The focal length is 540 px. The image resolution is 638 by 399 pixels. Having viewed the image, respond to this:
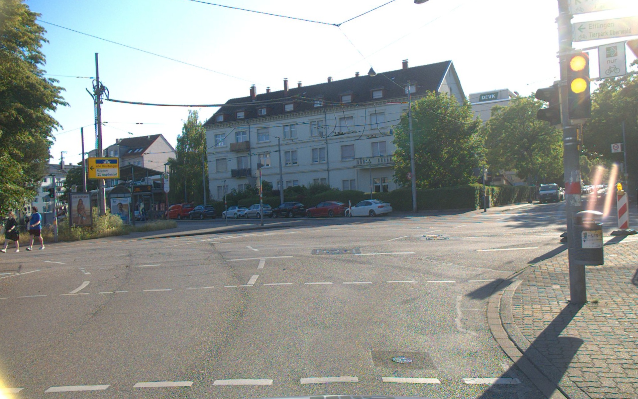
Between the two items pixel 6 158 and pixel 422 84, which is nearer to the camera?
pixel 6 158

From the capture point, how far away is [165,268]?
1222cm

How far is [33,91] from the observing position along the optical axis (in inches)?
1212

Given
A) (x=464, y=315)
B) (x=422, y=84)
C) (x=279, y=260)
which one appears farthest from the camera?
(x=422, y=84)

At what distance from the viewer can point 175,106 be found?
31363 mm

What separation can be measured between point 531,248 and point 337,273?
582cm

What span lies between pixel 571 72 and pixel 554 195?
5571 centimetres

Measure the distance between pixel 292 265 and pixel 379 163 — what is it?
5581 centimetres

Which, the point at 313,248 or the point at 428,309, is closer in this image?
the point at 428,309

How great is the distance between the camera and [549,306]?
6.94 metres

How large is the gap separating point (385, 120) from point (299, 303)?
61642 millimetres

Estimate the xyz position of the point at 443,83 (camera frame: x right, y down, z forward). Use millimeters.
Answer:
(15031, -13572, 67874)

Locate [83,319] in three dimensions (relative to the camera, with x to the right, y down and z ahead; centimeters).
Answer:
(-321, 157, 715)

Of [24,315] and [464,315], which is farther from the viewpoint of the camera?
[24,315]

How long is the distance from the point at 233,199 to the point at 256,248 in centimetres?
5312

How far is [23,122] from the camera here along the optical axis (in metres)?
30.6

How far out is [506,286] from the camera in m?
8.59

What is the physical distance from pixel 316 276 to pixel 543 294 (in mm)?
3941

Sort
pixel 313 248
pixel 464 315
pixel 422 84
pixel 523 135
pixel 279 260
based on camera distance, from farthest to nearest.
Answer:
1. pixel 523 135
2. pixel 422 84
3. pixel 313 248
4. pixel 279 260
5. pixel 464 315

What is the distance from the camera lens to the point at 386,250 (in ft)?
44.9

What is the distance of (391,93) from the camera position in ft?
224

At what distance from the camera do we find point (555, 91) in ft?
23.7

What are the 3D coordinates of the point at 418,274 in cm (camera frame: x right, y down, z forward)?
(175, 138, 999)
